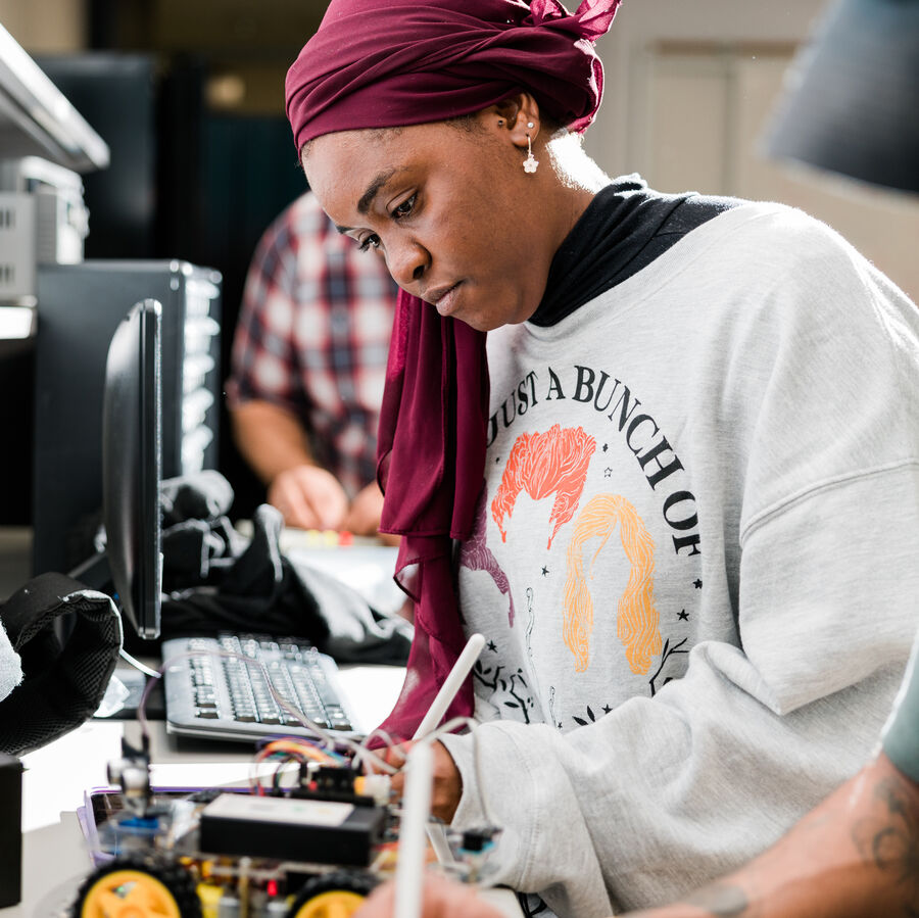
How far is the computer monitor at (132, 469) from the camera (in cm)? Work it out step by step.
Opposite edges: (138, 302), (141, 638)
True size ≈ 36.1 cm
Apparent size = √((141 − 138)² + (638 − 302)²) = 336 px
Focal length ≈ 1150 px
Depth = focal length × true size / apparent size = 1150 × 36.1 / 336 = 123.6 cm
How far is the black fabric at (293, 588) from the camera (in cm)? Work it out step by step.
Opposite edges: (164, 596), (411, 631)
True size ≈ 33.7 cm
Apparent size = √((411 − 164)² + (631 − 596)²) = 249 px
Depth = focal length × true size / apparent size = 1150 × 33.7 / 249 = 155.6 cm
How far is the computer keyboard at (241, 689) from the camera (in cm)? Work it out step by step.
Opposite edges: (164, 692), (340, 685)
True size ≈ 18.8 cm
Apparent size = √((340 − 164)² + (692 − 685)²) = 176 px
Depth = focal length × true size / apparent size = 1150 × 18.8 / 176 = 122.8 cm
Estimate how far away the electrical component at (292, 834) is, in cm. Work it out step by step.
Opposite edges: (199, 821), (381, 837)
True size ≈ 9.2 cm
Apparent size = √((381 − 199)² + (837 − 821)²) = 183 px
Depth = focal length × true size / apparent size = 1150 × 9.2 / 183 = 57.8 cm
